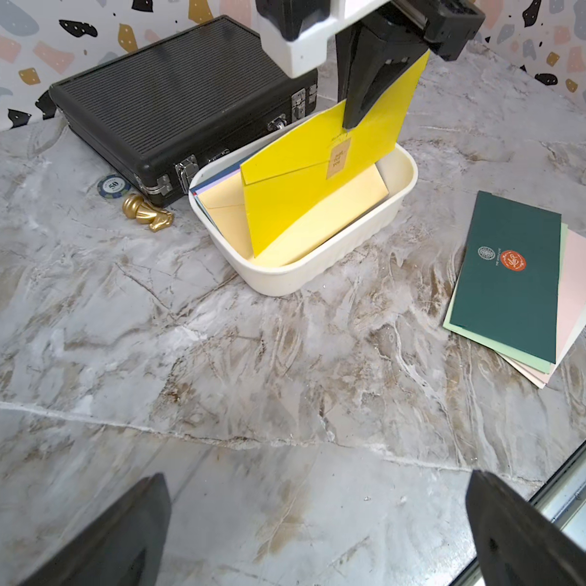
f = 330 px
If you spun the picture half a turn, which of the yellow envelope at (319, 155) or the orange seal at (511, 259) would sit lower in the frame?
the yellow envelope
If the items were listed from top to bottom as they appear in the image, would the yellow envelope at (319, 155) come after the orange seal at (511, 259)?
no
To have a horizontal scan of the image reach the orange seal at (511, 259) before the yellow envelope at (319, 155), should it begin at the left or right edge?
right
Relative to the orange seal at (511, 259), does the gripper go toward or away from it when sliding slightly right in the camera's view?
toward
